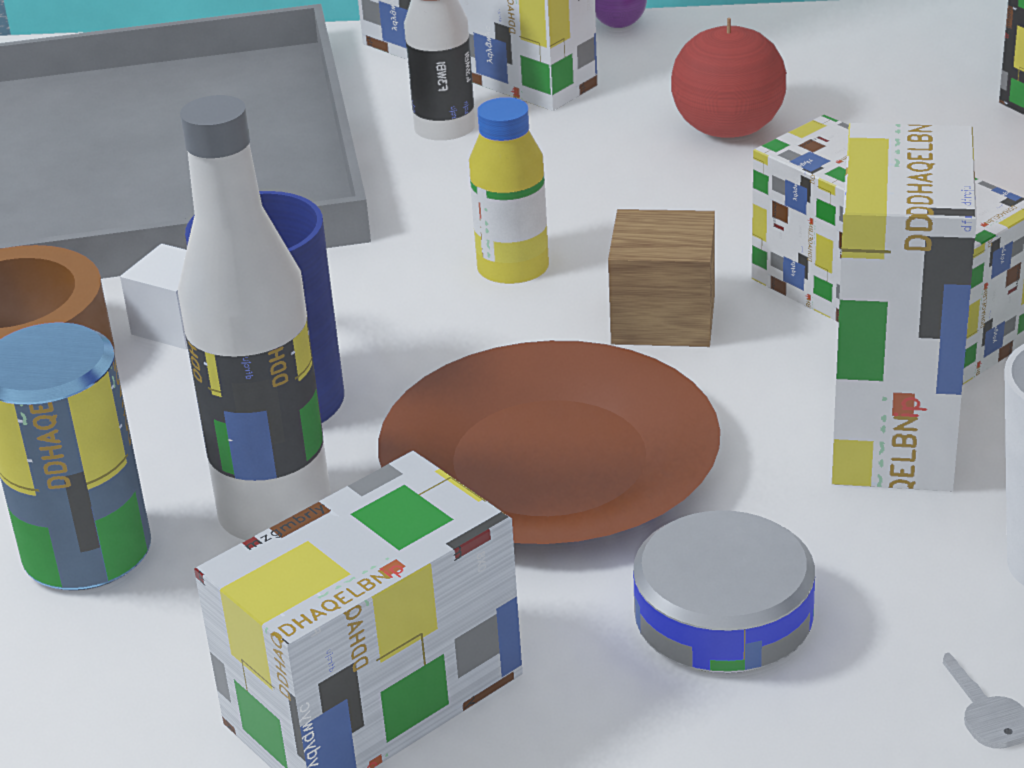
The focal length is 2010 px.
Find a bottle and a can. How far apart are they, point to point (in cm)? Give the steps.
Bottle: at (246, 334), depth ~ 95.8 cm
Can: at (724, 591), depth ~ 92.6 cm
Difference in the image plane ~ 25.3 cm
Depth difference = 95.8 - 92.6 = 3.2 cm
Total distance = sqrt(difference in the image plane**2 + depth difference**2) = sqrt(25.3**2 + 3.2**2) = 25.5 cm
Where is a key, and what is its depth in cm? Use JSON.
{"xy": [988, 712], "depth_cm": 89.6}
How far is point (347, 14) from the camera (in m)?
1.782
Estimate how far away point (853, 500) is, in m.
1.031
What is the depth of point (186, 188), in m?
1.338
